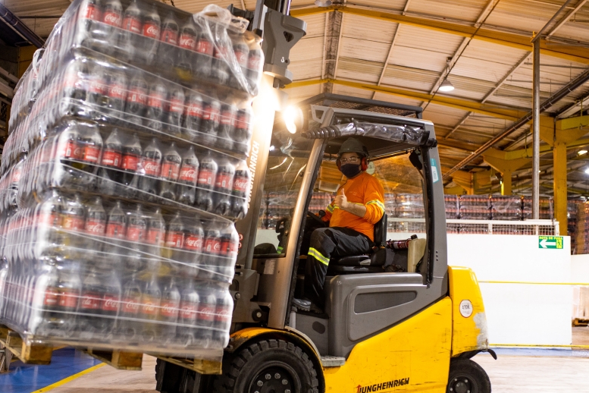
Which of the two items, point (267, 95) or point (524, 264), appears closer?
point (267, 95)

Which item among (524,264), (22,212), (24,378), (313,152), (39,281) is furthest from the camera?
(524,264)

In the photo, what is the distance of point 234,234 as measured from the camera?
12.6 ft

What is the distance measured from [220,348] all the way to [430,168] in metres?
2.69

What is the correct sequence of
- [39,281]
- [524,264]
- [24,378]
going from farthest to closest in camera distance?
[524,264], [24,378], [39,281]

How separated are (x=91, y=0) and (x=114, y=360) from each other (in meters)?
2.06

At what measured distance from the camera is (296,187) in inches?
193

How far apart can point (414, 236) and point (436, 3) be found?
9145 millimetres

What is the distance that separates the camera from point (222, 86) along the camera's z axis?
12.5 ft

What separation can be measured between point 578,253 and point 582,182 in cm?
1398

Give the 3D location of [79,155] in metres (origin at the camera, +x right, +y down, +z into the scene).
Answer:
(-1.18, -0.22, 3.34)

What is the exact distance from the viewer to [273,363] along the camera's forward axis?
14.2 ft

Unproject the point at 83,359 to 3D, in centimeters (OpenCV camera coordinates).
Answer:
(-296, 229, 845)

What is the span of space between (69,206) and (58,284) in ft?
1.42

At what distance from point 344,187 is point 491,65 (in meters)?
11.7

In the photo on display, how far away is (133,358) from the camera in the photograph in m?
3.54

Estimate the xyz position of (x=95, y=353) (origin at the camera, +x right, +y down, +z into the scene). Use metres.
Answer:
(-1.20, 0.95, 3.63)

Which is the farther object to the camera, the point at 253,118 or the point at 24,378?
the point at 24,378

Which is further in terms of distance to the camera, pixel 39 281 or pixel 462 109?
pixel 462 109

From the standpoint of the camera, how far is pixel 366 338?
4875mm

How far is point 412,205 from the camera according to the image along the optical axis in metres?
10.2

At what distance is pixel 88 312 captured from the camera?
10.8 ft

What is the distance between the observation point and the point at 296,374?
14.4ft
